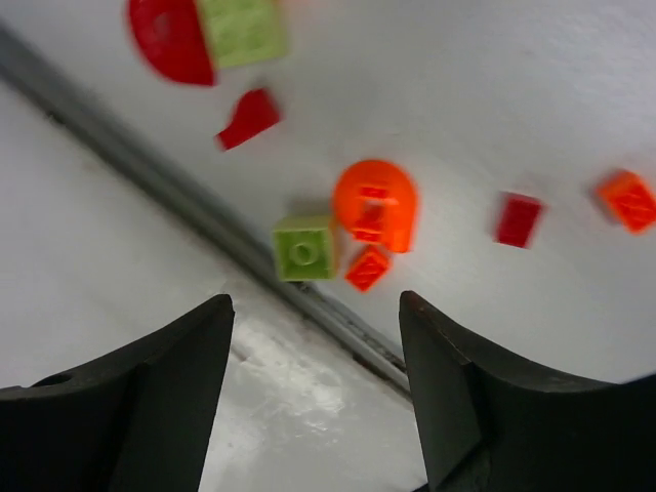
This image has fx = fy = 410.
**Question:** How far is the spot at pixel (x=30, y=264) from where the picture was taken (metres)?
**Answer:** The spot at pixel (x=30, y=264) sits about 0.299 m away.

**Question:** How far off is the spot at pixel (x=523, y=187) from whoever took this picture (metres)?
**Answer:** About 0.199 m from the camera.

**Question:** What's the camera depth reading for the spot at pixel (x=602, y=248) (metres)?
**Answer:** It's about 0.203 m away.

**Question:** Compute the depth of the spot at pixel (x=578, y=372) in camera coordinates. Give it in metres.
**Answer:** Close to 0.236 m.

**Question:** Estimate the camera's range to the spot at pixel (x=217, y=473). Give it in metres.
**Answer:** I'd say 0.357 m.

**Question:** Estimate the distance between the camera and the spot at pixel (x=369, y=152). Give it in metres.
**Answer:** The depth is 0.210 m.

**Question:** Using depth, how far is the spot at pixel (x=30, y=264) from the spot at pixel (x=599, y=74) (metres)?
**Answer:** It's about 0.374 m.

